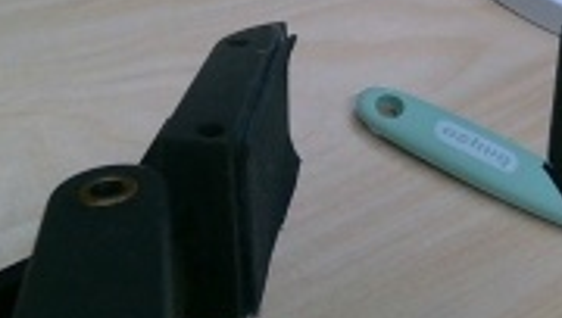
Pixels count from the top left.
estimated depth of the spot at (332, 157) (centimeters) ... 18.4
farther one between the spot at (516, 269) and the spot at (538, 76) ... spot at (538, 76)
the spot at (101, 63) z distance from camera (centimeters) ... 18.8
